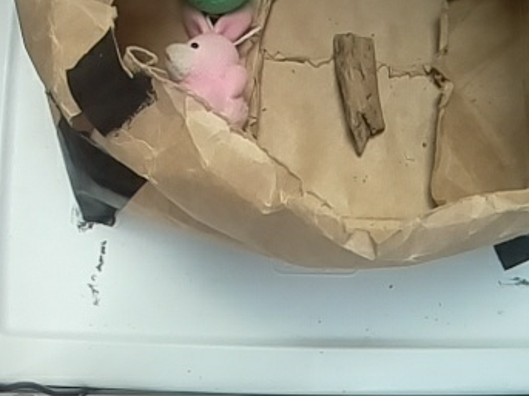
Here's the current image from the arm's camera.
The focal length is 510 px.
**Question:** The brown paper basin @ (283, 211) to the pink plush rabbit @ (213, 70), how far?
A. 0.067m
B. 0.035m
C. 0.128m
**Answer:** C

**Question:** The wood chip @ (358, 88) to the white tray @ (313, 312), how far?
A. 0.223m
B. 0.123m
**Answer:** B

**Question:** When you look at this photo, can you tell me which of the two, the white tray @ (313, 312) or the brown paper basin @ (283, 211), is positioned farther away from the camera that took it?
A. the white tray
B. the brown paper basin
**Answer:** A

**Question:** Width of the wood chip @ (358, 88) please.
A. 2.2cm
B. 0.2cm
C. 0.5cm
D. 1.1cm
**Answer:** A

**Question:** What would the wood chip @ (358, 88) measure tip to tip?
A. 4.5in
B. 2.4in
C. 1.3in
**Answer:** B

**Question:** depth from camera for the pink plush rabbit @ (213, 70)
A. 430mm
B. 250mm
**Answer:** B

